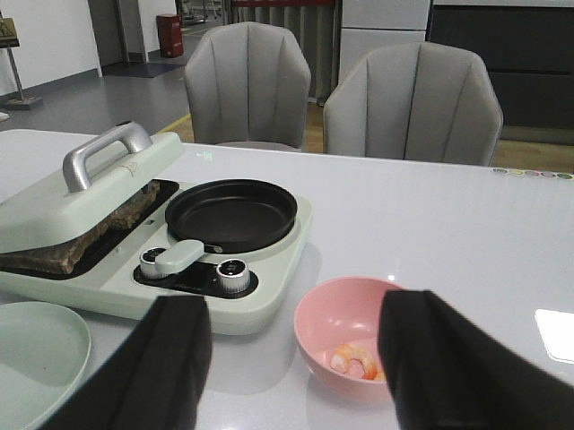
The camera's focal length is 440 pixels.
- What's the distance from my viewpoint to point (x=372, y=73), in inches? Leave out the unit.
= 50.5
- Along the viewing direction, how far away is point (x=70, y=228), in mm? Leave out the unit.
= 423
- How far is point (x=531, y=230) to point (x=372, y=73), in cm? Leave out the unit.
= 76.3
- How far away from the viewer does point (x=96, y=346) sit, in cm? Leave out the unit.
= 45.1
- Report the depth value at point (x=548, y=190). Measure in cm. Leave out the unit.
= 76.7
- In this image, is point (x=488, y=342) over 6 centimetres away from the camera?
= Yep.
